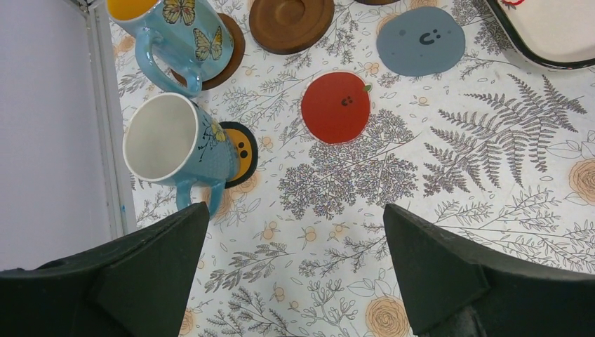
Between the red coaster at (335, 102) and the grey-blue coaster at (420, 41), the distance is 11.1 centimetres.
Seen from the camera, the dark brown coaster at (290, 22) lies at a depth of 37.3 centimetres.
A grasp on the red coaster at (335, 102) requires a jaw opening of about 7.8 centimetres.
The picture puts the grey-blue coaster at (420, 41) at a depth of 32.4 centimetres.
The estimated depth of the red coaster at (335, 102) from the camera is 33.7 centimetres.
